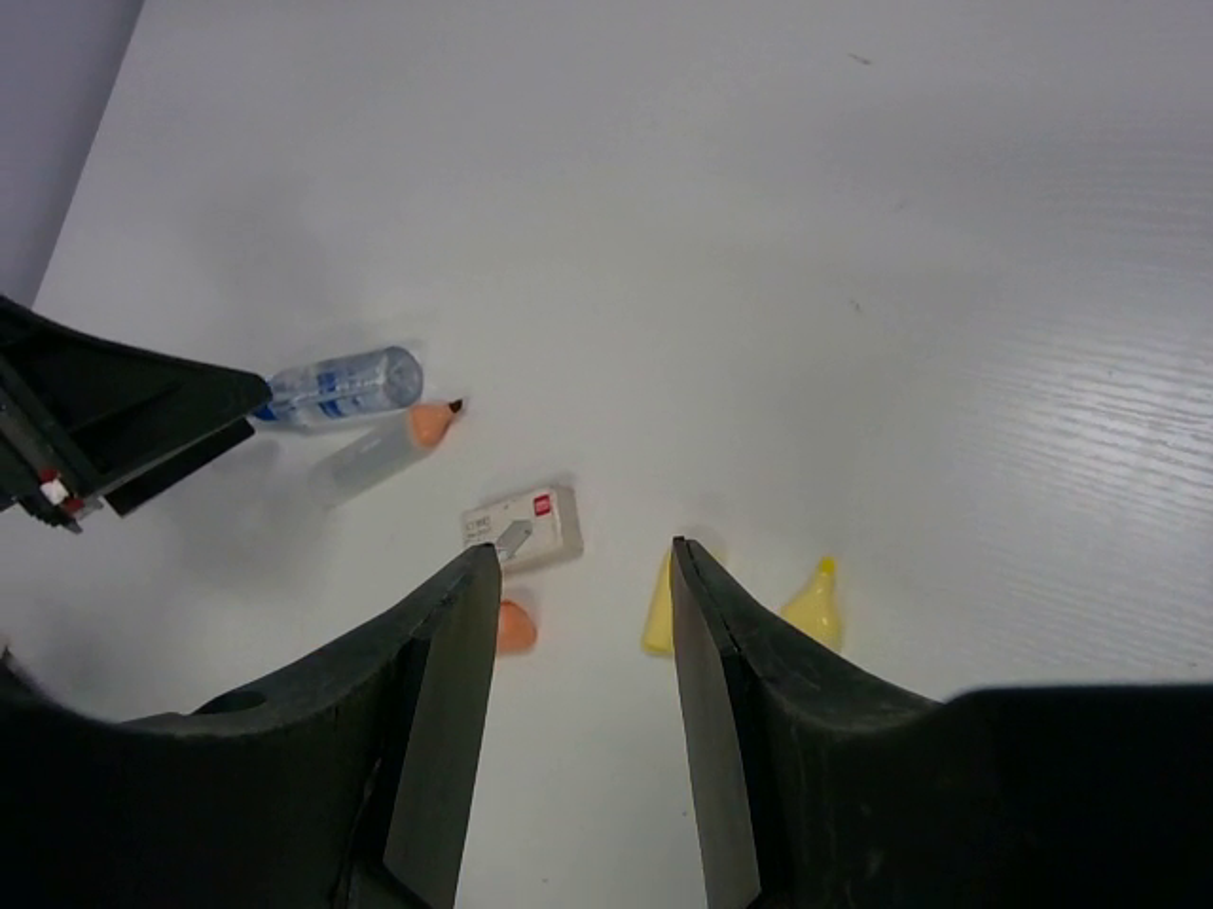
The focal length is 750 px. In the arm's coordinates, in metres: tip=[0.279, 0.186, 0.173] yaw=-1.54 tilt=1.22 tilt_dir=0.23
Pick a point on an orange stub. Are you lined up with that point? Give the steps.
Orange stub: pixel (516, 629)
Where the gripper would land, going straight down: (794, 614)
Offset right in the image ≈ -0.114 m
Offset up in the image ≈ 0.000 m
Image right, in the arm's axes = (cos(yaw), sin(yaw)) = (cos(-1.54), sin(-1.54)) = (0.031, -1.000)
Image up, in the arm's axes = (-sin(yaw), cos(yaw)) = (1.000, 0.031)
Move = offset right × image right + offset up × image up = -0.114 × (0.031, -1.000) + 0.000 × (1.000, 0.031) = (-0.004, 0.114) m
Goal = tip + move = (0.279, 0.186) + (-0.004, 0.114) = (0.275, 0.300) m
Distance to move = √((-0.004)² + 0.114²) = 0.114 m
Lined up (within 0.02 m)? 0.114 ≥ 0.02, so no
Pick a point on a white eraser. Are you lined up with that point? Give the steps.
White eraser: pixel (533, 529)
Where the gripper would land, going straight down: (794, 614)
Offset right in the image ≈ -0.104 m
Offset up in the image ≈ 0.040 m
Image right, in the arm's axes = (cos(yaw), sin(yaw)) = (cos(-1.54), sin(-1.54)) = (0.031, -1.000)
Image up, in the arm's axes = (-sin(yaw), cos(yaw)) = (1.000, 0.031)
Move = offset right × image right + offset up × image up = -0.104 × (0.031, -1.000) + 0.040 × (1.000, 0.031) = (0.037, 0.105) m
Goal = tip + move = (0.279, 0.186) + (0.037, 0.105) = (0.316, 0.291) m
Distance to move = √(0.037² + 0.105²) = 0.111 m
Lined up (within 0.02 m)? 0.111 ≥ 0.02, so no
